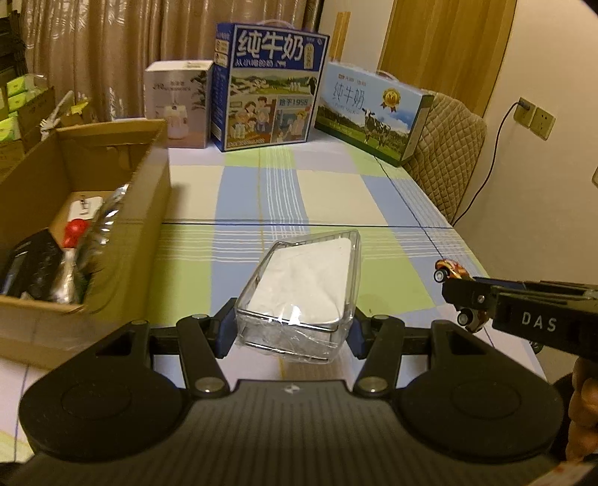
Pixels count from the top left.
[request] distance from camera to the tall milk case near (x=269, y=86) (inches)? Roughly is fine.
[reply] It's about 20 in away.
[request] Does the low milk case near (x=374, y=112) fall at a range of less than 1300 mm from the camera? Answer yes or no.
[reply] yes
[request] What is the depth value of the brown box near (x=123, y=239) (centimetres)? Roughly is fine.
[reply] Estimated at 21 cm.
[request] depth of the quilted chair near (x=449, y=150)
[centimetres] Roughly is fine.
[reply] Close to 84 cm.
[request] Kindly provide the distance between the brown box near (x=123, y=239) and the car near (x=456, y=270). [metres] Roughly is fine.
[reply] ~0.26 m
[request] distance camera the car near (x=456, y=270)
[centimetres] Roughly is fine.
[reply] 18 cm, roughly.
